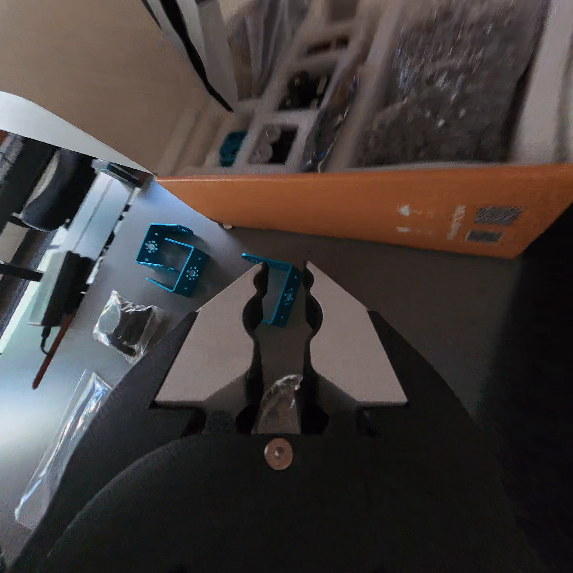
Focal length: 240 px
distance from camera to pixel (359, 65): 19.2 cm.
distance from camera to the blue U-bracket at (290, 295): 21.7 cm.
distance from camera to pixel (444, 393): 6.5 cm.
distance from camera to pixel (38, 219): 118.6 cm.
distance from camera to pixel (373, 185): 12.8 cm.
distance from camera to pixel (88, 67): 19.9 cm.
